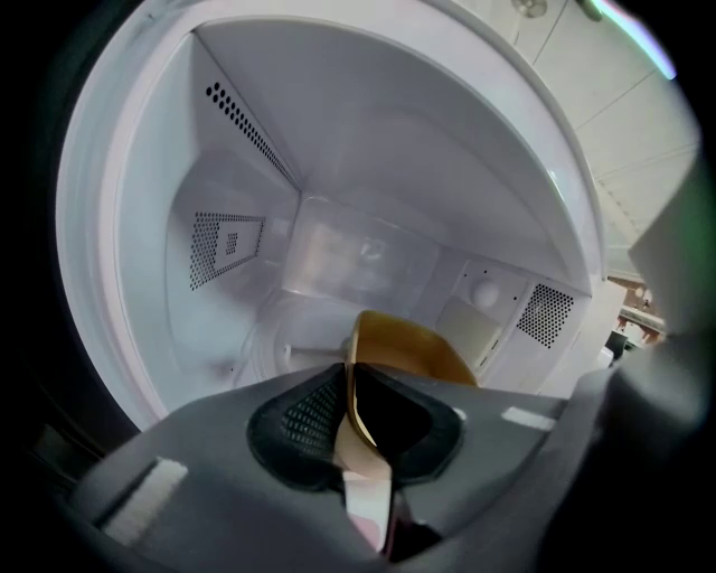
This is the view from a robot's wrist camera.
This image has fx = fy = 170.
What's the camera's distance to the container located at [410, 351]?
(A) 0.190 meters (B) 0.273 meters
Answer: A
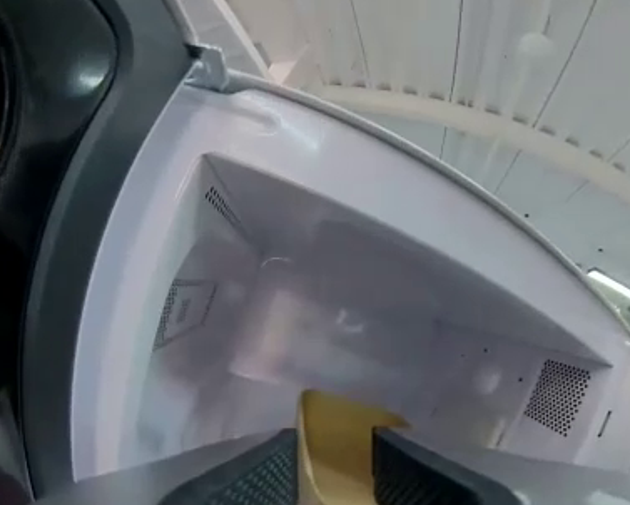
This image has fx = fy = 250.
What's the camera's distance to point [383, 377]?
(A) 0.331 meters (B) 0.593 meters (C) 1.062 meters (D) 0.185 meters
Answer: A
